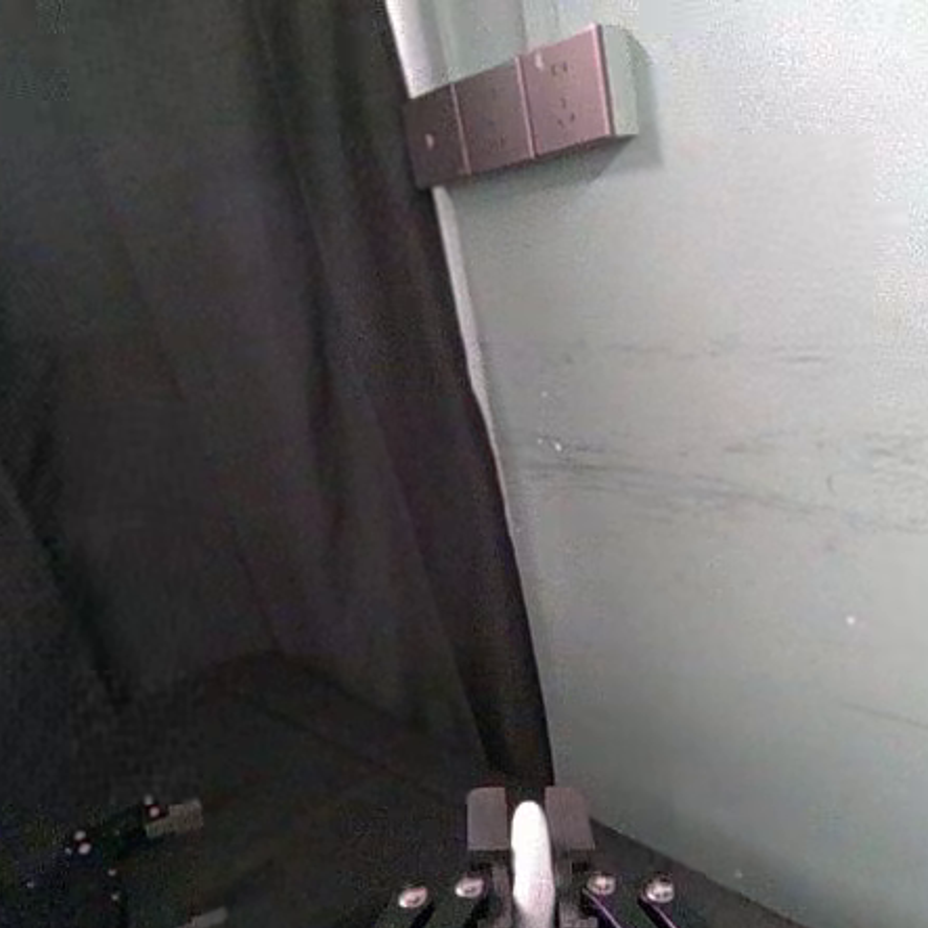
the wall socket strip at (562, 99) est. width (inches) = 3.4
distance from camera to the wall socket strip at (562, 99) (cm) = 71.8
